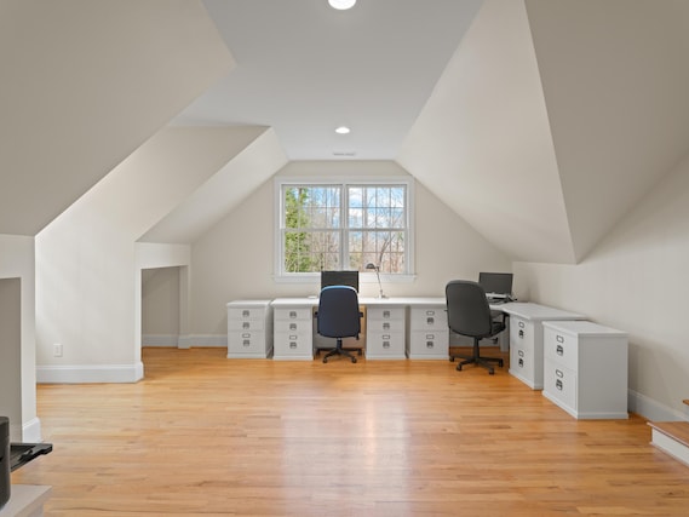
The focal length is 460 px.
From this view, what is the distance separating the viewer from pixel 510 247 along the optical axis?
573 cm

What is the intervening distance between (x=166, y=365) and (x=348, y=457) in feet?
10.5

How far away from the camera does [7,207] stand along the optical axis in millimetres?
2546

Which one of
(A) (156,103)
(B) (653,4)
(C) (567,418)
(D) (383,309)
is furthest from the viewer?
(D) (383,309)

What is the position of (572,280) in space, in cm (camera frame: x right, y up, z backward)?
(225, -22, -460)

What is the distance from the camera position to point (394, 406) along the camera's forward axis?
3.77 metres

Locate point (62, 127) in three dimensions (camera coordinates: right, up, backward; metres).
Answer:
(-1.38, 0.64, -2.26)

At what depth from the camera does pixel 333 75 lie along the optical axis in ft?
10.9

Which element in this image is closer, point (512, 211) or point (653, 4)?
point (653, 4)

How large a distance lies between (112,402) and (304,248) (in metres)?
3.15

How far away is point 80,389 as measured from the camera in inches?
170

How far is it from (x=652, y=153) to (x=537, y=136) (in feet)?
2.50

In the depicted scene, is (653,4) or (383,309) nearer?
(653,4)

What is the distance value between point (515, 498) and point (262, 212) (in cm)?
475

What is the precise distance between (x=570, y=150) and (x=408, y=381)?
2.54 meters

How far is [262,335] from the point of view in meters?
5.62

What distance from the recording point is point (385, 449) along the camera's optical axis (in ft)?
9.54

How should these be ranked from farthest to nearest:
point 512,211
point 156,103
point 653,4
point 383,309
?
point 383,309, point 512,211, point 156,103, point 653,4

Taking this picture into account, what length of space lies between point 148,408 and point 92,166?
6.63 feet

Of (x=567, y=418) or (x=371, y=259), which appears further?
(x=371, y=259)

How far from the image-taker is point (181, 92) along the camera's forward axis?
9.50 ft

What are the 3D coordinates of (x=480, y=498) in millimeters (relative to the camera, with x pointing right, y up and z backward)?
(681, -1204, -2335)

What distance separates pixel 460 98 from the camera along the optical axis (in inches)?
137
